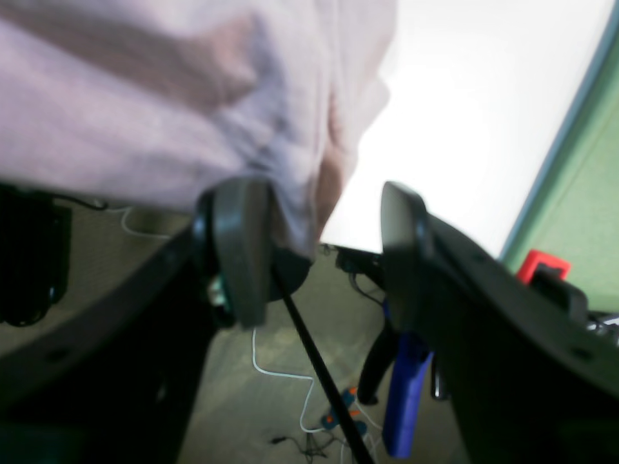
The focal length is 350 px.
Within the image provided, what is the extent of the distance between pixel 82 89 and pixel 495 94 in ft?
0.482

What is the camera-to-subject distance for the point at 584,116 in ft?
0.510

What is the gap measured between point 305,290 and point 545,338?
0.911 meters

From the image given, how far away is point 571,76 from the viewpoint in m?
0.148

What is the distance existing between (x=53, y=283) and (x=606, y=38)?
0.922 metres

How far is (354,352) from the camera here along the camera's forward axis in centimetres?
106.2

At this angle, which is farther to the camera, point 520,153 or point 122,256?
point 122,256

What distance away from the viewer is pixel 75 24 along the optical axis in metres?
0.097

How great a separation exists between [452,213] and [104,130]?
136mm

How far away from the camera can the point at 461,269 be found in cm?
7.4

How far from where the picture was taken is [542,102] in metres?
0.149

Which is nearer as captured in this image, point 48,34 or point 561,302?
point 48,34

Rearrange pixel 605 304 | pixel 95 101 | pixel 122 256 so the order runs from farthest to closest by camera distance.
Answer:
pixel 122 256 > pixel 605 304 > pixel 95 101

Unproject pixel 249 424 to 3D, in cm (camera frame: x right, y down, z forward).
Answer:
(-18.0, 57.7, 106.5)

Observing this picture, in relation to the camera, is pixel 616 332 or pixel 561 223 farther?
pixel 616 332

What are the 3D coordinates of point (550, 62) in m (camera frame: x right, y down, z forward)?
(0.101, -0.071, 0.143)

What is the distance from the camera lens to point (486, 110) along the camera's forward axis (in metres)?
0.142

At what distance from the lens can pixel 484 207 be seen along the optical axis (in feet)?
0.522

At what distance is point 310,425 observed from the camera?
1.143 m

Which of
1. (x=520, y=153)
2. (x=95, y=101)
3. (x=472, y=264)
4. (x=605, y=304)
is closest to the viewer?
(x=472, y=264)

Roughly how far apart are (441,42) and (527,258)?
0.110 meters

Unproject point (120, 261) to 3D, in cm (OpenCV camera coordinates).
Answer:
(-42.3, 6.8, 81.2)
